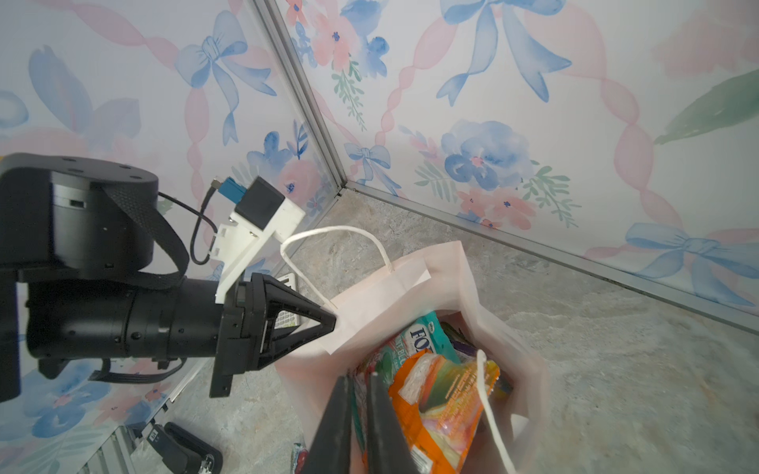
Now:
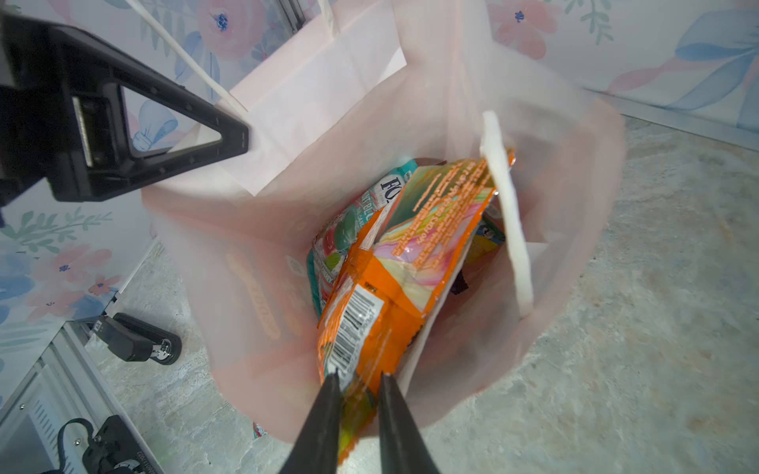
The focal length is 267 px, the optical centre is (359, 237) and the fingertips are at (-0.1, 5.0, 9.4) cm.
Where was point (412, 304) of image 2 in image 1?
[449, 464]
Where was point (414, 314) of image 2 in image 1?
[450, 470]
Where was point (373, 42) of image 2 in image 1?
[412, 271]
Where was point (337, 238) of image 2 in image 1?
[376, 377]
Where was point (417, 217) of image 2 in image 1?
[448, 403]
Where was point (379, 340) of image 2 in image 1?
out of view
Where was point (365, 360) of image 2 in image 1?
out of view
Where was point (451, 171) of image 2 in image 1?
[465, 374]
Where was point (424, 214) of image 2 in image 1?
[452, 402]
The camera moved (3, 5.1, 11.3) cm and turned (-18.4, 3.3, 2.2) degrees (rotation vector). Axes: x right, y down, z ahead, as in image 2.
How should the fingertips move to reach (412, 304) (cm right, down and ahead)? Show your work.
Match in image 1: (449, 464)
Lens distortion: small, but non-square pixels can throw off triangulation
Estimated depth ≈ 9.8 cm
Right of the camera ≈ 2.0 cm
Down from the camera ≈ 2.3 cm
Offset = (right, down, depth) − fingertips = (2.0, 2.3, 9.8) − (-0.1, 5.0, 9.4) = (2.1, -2.7, 0.4) cm
If I closed now, would that point be between the fingertips? no
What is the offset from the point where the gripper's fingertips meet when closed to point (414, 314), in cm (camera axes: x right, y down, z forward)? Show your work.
Match in image 1: (450, 470)
Lens distortion: small, but non-square pixels can throw off triangulation
Estimated depth ≈ 9.8 cm
Right of the camera ≈ 2.0 cm
Down from the camera ≈ 2.6 cm
Offset = (right, down, depth) − fingertips = (2.0, 2.6, 9.8) − (-0.1, 5.0, 9.4) = (2.1, -2.4, 0.4) cm
If I closed now, would that point be between the fingertips? no
